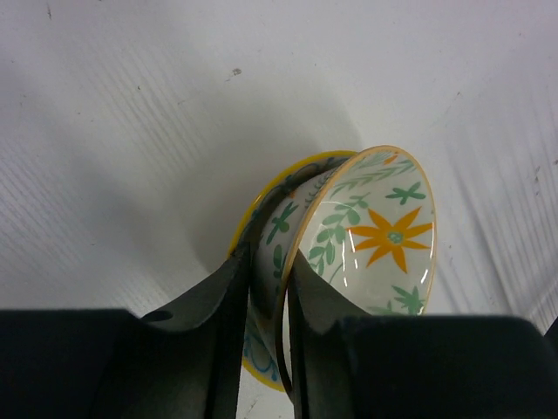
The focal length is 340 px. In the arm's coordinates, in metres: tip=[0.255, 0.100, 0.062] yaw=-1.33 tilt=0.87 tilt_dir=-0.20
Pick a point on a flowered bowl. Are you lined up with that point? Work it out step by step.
Flowered bowl: at (258, 361)
Spot straight below the gripper: (226, 247)
Error right in the image ~ -0.004 m
Error up in the image ~ -0.041 m
Image right, in the arm's axes = (cos(yaw), sin(yaw)) = (cos(-1.33), sin(-1.33)) = (0.238, -0.971)
Image up, in the arm's axes = (-sin(yaw), cos(yaw)) = (0.971, 0.238)
Move = error right * image right + error up * image up = -0.004 * (0.238, -0.971) + (-0.041) * (0.971, 0.238) = (-0.041, -0.006) m
New position = tip + move = (0.255, 0.100) + (-0.041, -0.006) = (0.214, 0.094) m
Length of the move = sqrt((-0.041)**2 + (-0.006)**2) = 0.041 m
Lined up (within 0.02 m)? 0.041 >= 0.02, so no
